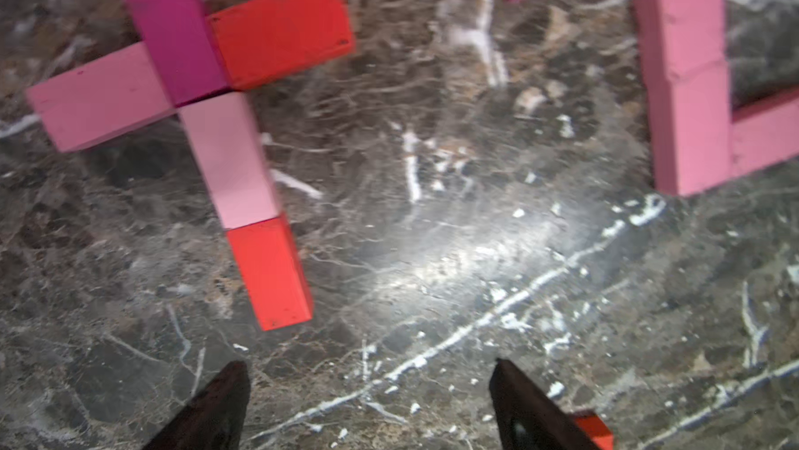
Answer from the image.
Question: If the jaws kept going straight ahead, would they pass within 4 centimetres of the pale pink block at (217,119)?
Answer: no

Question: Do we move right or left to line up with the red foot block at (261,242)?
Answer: left

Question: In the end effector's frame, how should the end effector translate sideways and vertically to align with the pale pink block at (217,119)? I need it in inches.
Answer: left: 2.9 inches, up: 2.2 inches

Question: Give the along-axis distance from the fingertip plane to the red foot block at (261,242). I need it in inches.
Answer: around 2.9 inches

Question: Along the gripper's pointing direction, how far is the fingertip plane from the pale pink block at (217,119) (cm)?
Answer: around 8.6 centimetres

